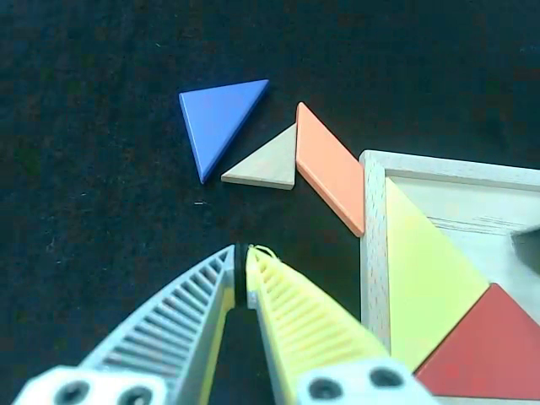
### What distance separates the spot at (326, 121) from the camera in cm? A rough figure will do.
21

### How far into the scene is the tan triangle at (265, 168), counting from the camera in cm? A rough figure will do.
19

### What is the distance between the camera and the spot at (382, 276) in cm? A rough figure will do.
18

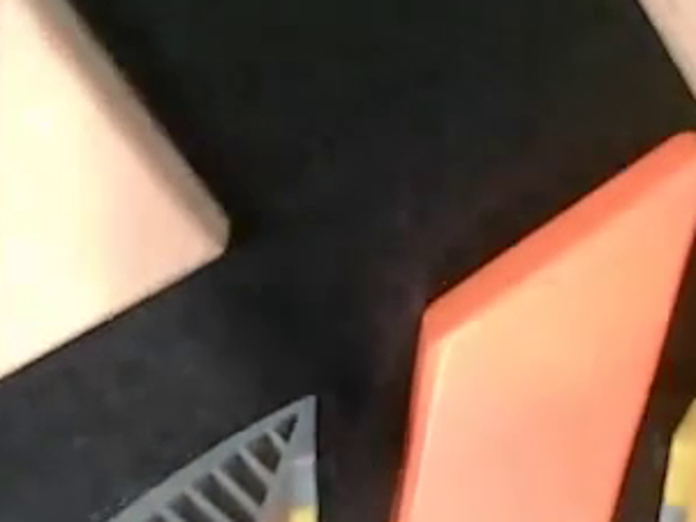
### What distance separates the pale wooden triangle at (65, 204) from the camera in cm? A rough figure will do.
10

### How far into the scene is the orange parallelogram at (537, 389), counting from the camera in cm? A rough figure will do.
11

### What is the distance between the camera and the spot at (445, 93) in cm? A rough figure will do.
10

